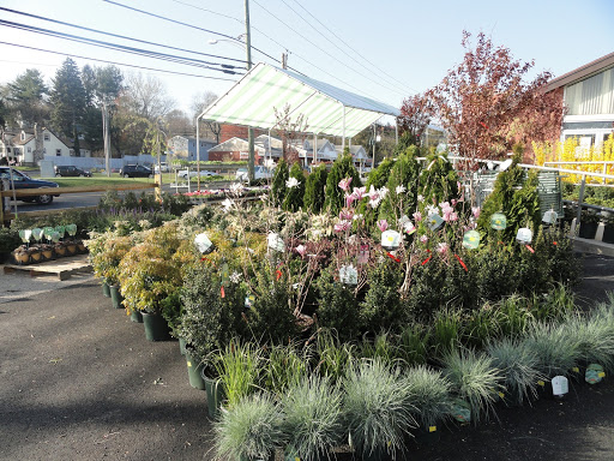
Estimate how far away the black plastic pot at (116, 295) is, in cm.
444.7
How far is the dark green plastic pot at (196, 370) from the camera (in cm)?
280.7
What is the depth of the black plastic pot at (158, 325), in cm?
364.6
